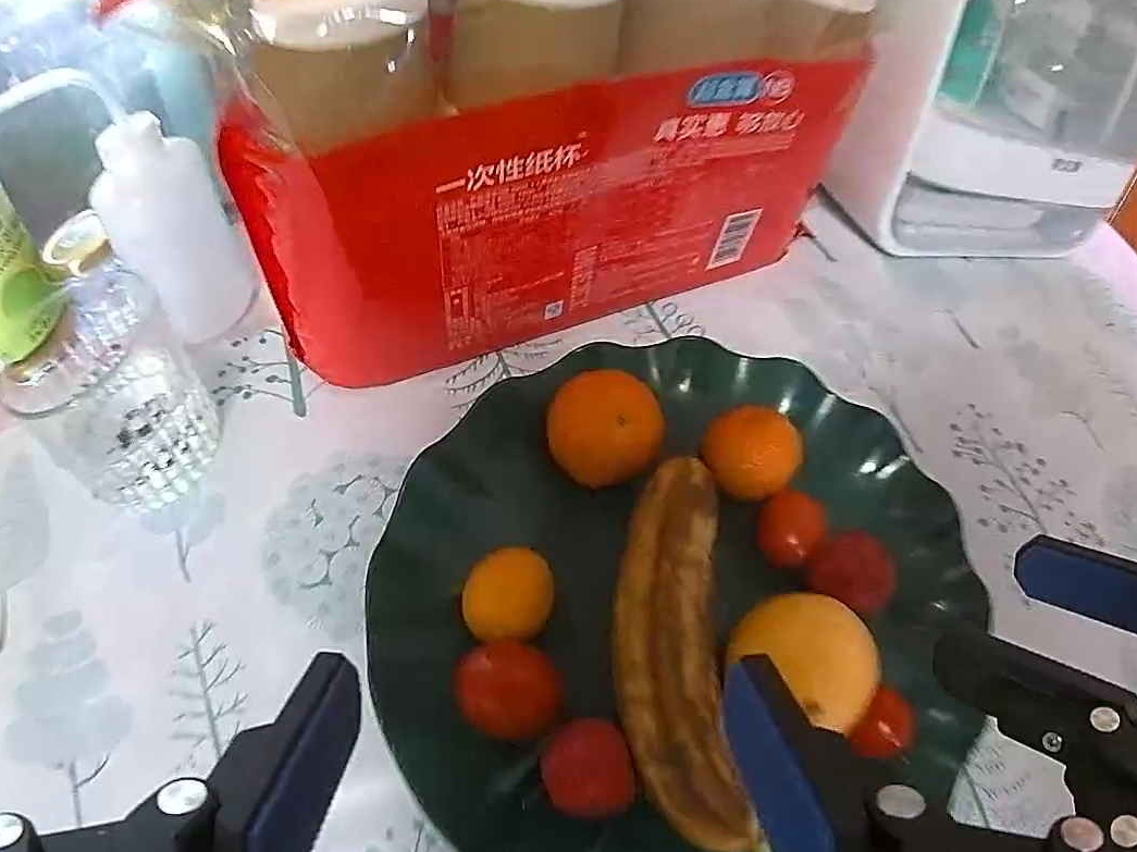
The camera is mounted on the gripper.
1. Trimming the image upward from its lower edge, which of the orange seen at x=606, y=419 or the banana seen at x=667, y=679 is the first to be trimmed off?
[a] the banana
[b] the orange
a
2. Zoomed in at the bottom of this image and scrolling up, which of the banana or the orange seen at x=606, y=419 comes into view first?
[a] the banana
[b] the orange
a
